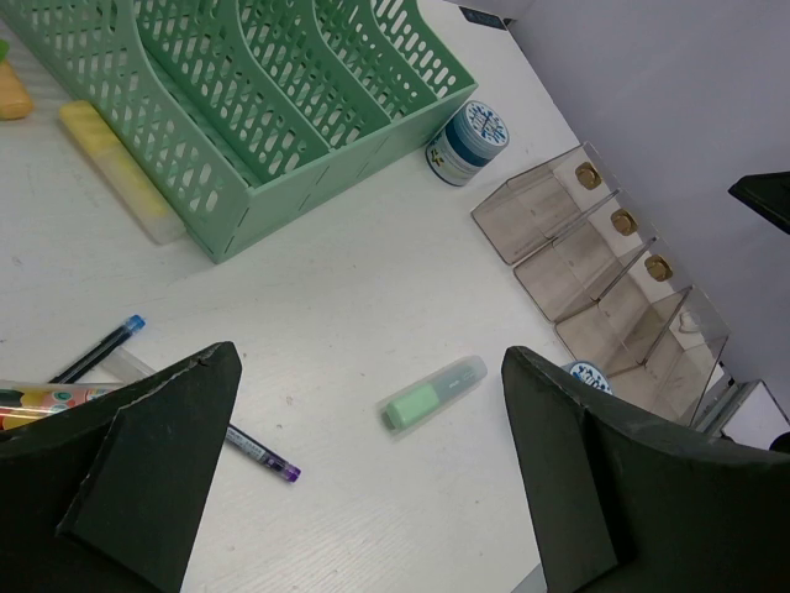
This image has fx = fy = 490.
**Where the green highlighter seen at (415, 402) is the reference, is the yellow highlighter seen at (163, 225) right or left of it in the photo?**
left

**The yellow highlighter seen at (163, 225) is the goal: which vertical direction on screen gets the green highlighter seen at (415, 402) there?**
up

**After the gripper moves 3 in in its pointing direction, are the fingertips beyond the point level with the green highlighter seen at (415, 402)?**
no

